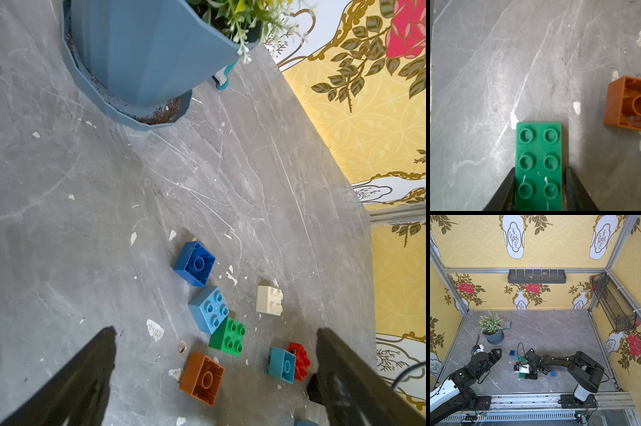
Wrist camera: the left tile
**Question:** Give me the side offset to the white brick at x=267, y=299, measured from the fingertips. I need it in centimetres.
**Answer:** From here, 7.3 cm to the right.

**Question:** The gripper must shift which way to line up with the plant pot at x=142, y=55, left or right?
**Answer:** My answer: left.

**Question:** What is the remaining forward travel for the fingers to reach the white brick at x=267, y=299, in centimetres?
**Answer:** 16.4 cm along the approach axis.

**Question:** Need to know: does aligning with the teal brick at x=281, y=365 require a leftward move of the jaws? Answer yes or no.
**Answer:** No.

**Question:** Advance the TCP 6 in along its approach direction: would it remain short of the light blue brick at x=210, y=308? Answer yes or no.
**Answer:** No.

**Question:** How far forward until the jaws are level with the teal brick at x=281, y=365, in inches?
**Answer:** About 4.8 in, forward only.

